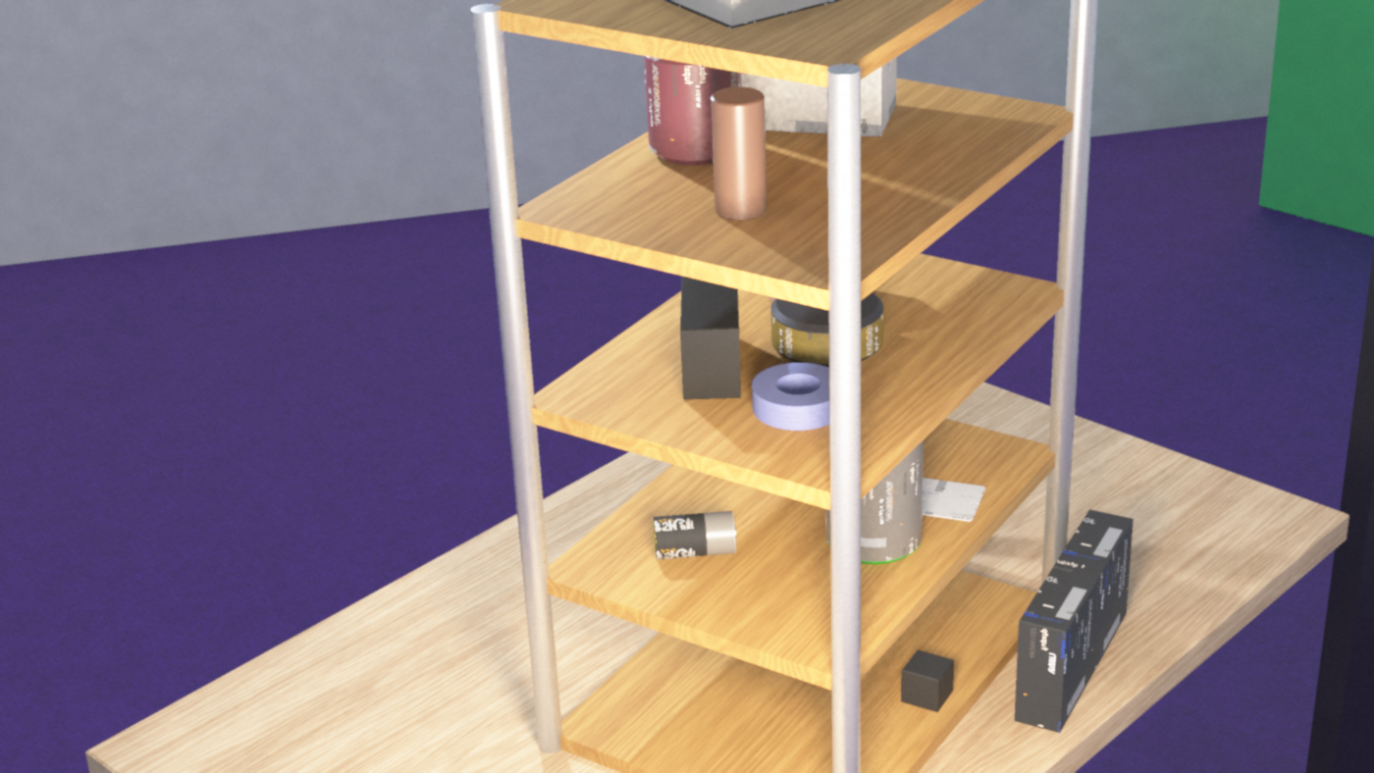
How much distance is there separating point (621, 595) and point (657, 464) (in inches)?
19.64

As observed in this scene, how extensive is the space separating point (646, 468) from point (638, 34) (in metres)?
0.788

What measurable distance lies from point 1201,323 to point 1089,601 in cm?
273.1

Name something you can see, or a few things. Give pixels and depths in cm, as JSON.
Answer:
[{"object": "block", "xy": [927, 681], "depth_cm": 162.9}]

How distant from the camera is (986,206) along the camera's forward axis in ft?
15.829

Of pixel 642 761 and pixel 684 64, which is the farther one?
pixel 642 761

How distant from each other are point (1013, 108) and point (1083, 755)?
0.515m

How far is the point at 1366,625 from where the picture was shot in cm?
257.8

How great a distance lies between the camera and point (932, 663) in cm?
164.4

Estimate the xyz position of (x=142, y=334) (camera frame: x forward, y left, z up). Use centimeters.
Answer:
(439.9, 116.6, 11.2)

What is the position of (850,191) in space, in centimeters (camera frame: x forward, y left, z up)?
(125.0, -9.9, 11.9)

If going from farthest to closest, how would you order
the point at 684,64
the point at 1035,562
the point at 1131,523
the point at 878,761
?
the point at 1035,562
the point at 1131,523
the point at 878,761
the point at 684,64

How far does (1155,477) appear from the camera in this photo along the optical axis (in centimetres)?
197.1

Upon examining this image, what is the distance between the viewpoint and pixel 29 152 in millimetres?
4641

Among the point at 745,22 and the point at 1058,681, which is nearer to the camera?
the point at 745,22

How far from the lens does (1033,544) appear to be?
6.150 ft

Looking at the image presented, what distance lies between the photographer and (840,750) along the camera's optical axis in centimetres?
145.3

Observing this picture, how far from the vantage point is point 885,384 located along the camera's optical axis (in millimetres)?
1502
